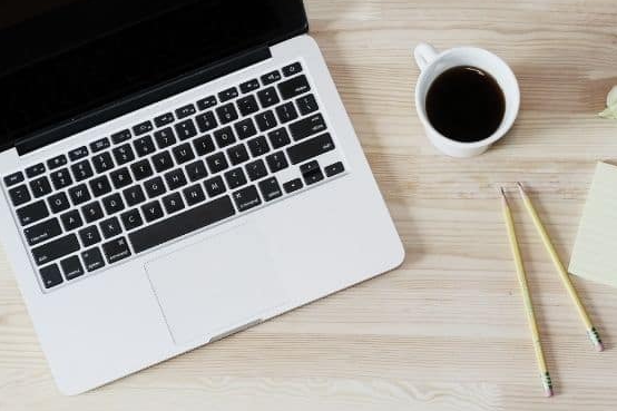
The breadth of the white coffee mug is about 8.8 centimeters.
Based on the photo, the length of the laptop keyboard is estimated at 27.4 centimeters.
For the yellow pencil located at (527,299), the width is 0.6 centimeters.
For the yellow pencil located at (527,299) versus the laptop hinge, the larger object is the laptop hinge.
